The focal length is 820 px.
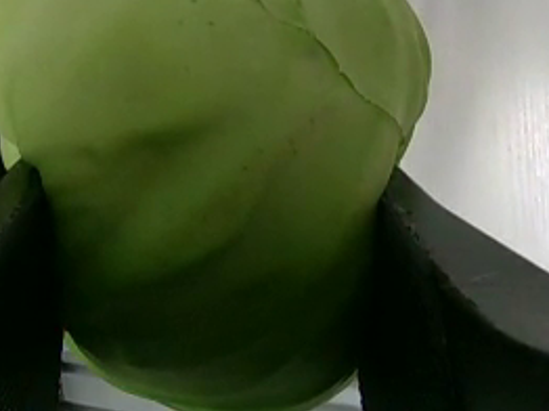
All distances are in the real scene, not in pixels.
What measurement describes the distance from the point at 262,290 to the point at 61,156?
36 mm

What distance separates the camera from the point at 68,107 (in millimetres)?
118

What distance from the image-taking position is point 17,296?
10.4 centimetres

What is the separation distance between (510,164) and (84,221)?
13.20 inches

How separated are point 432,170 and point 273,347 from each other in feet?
1.071

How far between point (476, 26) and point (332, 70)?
0.315 meters

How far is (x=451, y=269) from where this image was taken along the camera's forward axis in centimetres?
9.3

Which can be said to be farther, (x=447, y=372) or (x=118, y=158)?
(x=118, y=158)

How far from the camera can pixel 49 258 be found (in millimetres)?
123

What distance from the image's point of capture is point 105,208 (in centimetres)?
12.1

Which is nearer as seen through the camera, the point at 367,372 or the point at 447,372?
the point at 447,372

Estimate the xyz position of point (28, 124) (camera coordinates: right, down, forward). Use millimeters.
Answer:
(-38, -13, 122)

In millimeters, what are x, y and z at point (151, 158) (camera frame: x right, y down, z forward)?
(-18, -8, 117)

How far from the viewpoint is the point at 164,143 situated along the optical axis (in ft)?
0.382

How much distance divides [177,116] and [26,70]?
0.025 metres

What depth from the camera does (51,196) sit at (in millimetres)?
124

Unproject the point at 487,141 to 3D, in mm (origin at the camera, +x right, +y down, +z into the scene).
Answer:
(110, -36, 424)

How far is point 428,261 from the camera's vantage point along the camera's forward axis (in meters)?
0.098

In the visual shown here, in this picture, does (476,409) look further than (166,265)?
No

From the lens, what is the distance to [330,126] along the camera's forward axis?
12.0 centimetres

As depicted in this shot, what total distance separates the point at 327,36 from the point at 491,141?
0.318 meters
